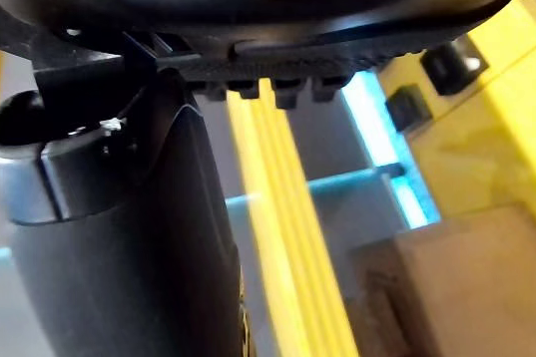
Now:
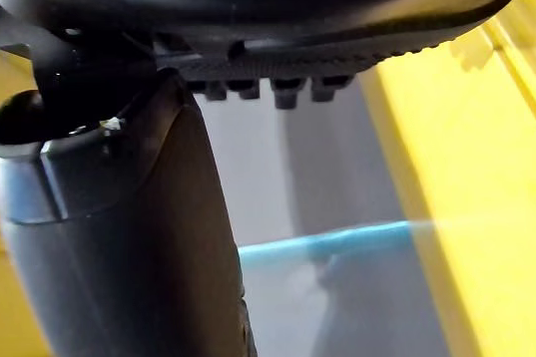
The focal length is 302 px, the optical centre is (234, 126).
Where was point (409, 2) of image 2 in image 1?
on the gripper
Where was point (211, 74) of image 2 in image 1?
on the gripper
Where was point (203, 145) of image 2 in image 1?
on the gripper
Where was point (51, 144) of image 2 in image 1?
on the gripper
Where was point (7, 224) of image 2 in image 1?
on the gripper
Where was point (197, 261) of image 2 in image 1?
on the gripper
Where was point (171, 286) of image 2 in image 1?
on the gripper
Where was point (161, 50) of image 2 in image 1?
on the gripper
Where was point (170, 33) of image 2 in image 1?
on the gripper
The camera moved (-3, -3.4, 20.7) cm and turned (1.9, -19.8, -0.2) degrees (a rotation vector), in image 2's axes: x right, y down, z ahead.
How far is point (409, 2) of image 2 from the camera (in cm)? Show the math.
Match in image 1: it moves with the camera, so can't triangulate
Estimated depth ≈ 6.0 cm
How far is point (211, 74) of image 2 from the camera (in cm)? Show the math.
Match in image 1: it moves with the camera, so can't triangulate
Estimated depth ≈ 8.2 cm
